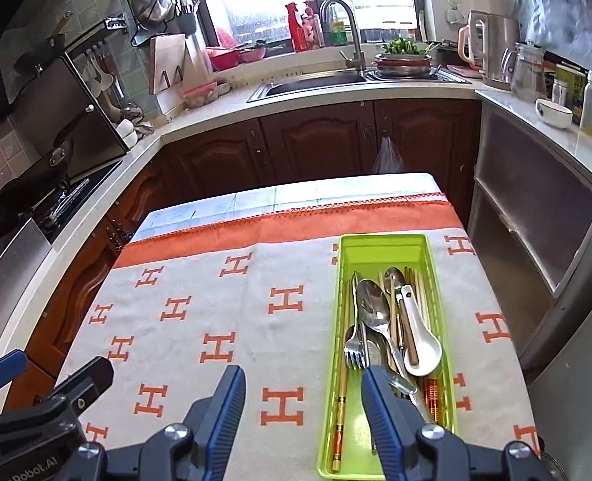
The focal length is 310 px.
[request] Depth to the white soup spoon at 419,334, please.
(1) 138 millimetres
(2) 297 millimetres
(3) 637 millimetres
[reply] (2)
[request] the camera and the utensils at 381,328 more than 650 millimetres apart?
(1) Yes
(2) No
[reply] (2)
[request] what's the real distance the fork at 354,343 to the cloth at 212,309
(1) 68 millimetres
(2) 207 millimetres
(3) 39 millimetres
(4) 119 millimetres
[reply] (2)
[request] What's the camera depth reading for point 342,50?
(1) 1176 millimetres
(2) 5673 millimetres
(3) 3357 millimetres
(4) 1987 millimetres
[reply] (1)
